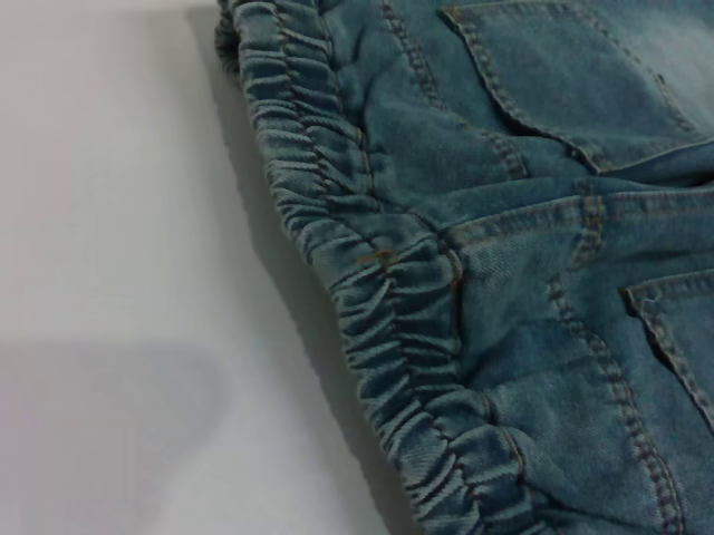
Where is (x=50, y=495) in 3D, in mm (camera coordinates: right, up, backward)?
(-88, -66, -202)

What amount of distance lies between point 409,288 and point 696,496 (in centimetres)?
13.1

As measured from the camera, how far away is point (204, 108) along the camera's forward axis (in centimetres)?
28.8

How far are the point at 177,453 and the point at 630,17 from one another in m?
0.39

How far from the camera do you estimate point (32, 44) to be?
0.27 metres

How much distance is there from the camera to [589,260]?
11.45 inches

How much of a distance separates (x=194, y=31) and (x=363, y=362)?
17.5cm

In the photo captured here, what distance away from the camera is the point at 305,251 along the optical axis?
248mm

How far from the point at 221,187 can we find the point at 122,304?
6.5cm

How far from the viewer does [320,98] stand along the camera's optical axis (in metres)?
0.29

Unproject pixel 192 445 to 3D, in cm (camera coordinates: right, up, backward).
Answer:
(-5.2, -5.7, -22.3)

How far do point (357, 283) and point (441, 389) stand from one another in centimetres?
4.6

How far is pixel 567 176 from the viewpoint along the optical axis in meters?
0.30

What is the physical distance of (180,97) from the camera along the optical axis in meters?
0.29

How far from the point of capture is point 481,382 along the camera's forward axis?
244mm

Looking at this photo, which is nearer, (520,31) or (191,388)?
(191,388)

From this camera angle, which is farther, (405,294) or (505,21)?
(505,21)

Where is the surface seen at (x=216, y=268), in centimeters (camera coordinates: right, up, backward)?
(-5.0, 0.1, -25.7)

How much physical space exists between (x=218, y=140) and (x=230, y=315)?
8.0 centimetres

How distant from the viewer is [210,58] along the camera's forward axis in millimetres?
302
